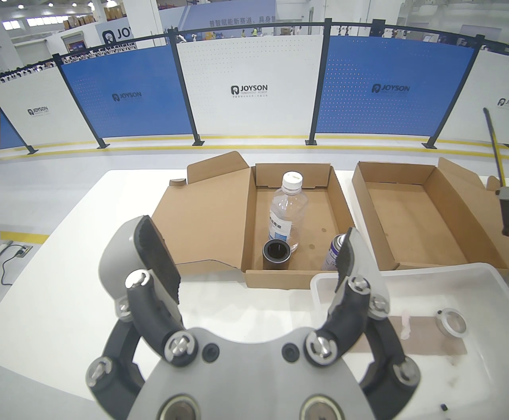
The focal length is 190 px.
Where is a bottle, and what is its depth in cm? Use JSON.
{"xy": [288, 205], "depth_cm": 31.1}
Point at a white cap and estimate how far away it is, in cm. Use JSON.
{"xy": [292, 179], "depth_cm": 28.8}
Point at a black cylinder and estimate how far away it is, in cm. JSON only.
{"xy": [276, 253], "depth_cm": 35.2}
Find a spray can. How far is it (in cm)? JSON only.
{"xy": [329, 264], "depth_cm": 34.1}
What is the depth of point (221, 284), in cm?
37.6
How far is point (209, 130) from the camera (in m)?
2.44
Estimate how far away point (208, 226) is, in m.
0.42
